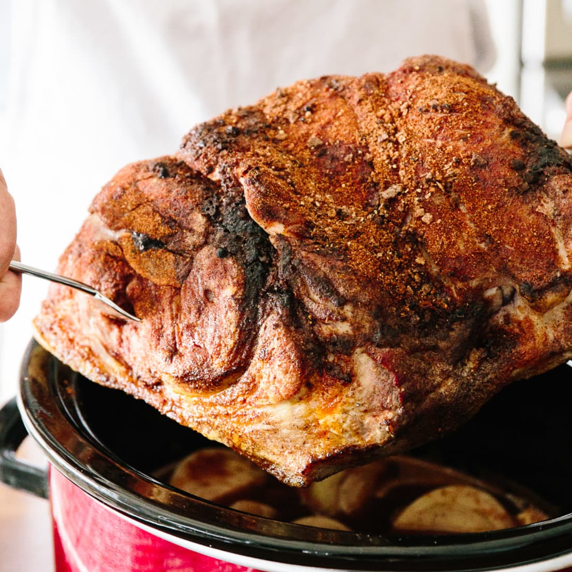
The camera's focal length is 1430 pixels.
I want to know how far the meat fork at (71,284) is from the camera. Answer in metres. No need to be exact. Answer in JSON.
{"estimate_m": 0.66}
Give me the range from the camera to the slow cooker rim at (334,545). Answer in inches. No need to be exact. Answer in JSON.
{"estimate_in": 23}
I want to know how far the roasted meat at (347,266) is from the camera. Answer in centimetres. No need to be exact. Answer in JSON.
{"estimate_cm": 63}
